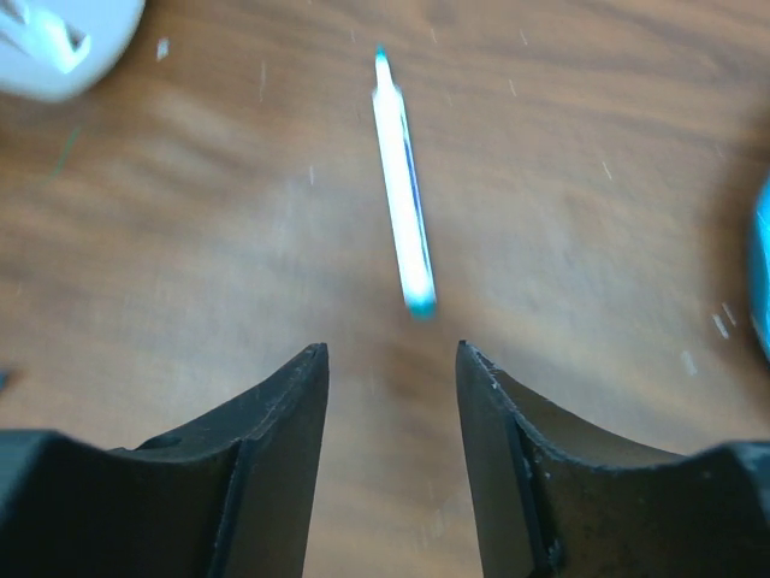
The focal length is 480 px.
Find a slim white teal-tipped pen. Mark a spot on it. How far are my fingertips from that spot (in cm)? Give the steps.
Where the fingertips would meet: at (390, 353), depth ≈ 14.9 cm
Slim white teal-tipped pen: at (400, 174), depth ≈ 20.4 cm
Forward = object depth − fingertip depth = 20.4 − 14.9 = 5.5 cm
Right of the fingertips ≈ 0.4 cm
Down from the fingertips ≈ -7.1 cm
Straight-line distance = √(forward² + right² + down²) = √(5.5² + 0.4² + (-7.1)²) = 9.0 cm
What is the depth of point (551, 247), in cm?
20.2
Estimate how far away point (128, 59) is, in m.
0.209
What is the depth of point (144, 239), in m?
0.212
